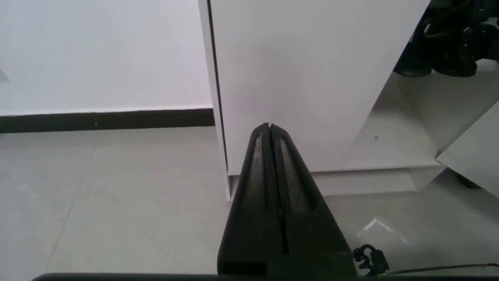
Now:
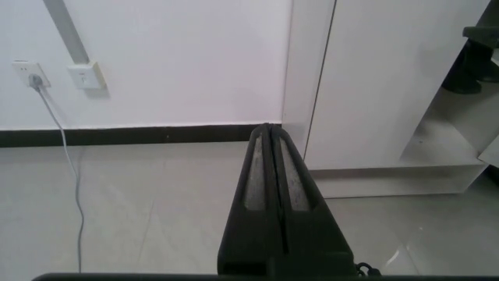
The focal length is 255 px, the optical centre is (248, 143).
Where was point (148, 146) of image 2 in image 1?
[73, 133]
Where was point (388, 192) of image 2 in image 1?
[337, 191]
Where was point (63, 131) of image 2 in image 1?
out of view
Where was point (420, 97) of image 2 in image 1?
[353, 96]
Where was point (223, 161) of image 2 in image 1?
[154, 153]
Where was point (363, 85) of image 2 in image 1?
[270, 82]
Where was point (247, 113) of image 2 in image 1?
[180, 97]
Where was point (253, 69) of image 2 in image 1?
[174, 45]
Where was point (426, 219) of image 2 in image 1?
[375, 224]
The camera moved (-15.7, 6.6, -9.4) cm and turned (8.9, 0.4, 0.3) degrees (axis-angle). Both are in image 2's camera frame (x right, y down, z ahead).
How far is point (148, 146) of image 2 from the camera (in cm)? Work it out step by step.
Match in image 1: (73, 133)
Lens distortion: small
Corrected for the turn = (73, 133) rotated by (-8.9, -0.4, -0.3) degrees = (69, 174)
Shift in x = 69 - 148 = -79 px
Pixels from centre = 69 - 248 = -179 px
Depth = (focal length * move right - pixels from centre * move ahead) / shift = (255 * (-15.7) - (-179) * (-9.4)) / (-79) = (-4003.5 - 1682.6) / (-79) = -5686.1 / (-79) = 72.0 cm
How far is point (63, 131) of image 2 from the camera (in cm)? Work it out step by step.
Match in image 1: out of view, so can't triangulate
Depth ~ 66.3 cm
